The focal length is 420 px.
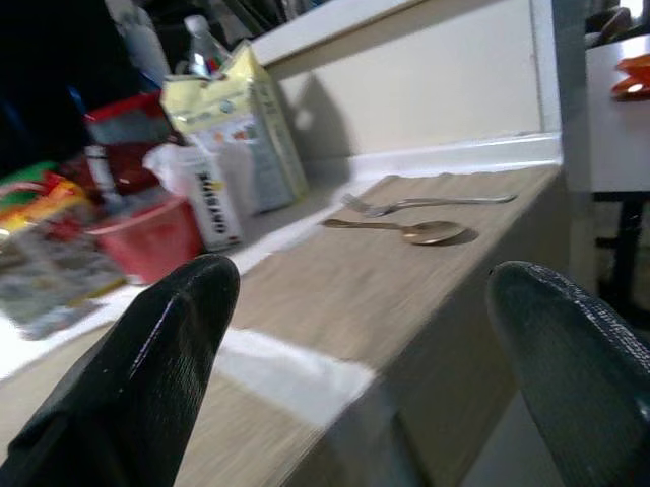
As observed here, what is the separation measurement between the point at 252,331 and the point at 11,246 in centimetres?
34.7

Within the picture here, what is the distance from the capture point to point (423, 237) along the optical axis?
0.367 metres

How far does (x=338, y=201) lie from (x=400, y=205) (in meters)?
0.121

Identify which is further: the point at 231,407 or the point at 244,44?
the point at 244,44

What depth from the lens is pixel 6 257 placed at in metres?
0.470

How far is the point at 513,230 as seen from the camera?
354mm

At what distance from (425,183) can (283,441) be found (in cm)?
38.9

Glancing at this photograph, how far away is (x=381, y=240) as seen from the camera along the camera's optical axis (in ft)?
1.329

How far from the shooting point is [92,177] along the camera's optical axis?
560 millimetres

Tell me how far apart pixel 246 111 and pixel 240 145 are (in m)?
0.048

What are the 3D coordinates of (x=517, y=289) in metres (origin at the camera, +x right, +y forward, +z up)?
(0.040, 0.087, -0.010)

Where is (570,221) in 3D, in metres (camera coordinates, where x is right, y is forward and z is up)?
(0.274, 0.467, 0.023)

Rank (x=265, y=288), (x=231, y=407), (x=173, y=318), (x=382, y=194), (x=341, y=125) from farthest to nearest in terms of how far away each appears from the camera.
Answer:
(x=341, y=125) → (x=382, y=194) → (x=265, y=288) → (x=231, y=407) → (x=173, y=318)

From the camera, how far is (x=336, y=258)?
400 millimetres

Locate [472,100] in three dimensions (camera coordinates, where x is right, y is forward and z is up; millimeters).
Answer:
(169, 485, 167)

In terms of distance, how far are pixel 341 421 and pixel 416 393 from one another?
6.7 centimetres

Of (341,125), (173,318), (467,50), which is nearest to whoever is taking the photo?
(173,318)

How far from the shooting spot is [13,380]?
0.371 meters

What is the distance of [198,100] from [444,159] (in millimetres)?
361

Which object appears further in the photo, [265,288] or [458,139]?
[458,139]

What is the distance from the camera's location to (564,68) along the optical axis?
418mm

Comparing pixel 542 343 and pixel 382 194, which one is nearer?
pixel 542 343

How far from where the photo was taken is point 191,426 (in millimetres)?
77
